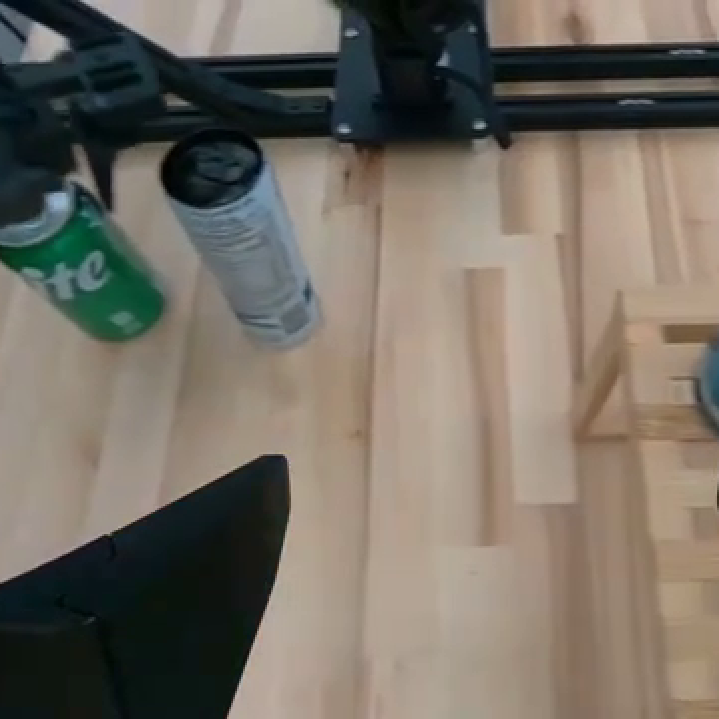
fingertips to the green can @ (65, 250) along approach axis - 11 in
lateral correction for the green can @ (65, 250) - left
